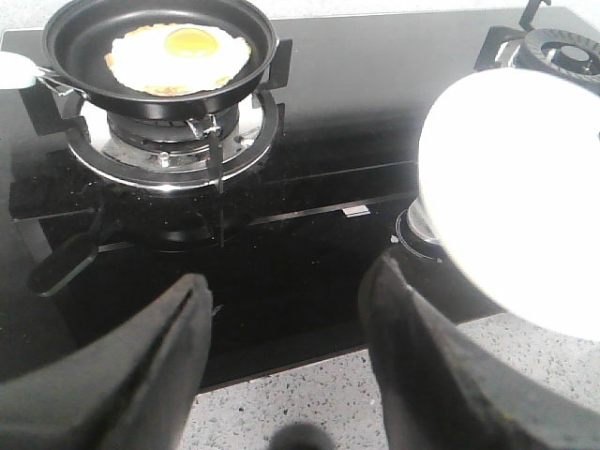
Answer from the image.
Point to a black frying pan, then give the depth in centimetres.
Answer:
(84, 37), 35.4 centimetres
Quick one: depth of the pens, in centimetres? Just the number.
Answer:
not in the image
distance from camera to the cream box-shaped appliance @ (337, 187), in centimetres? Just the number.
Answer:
not in the image
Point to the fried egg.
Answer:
(178, 58)
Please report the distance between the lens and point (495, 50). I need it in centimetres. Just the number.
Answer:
54.9
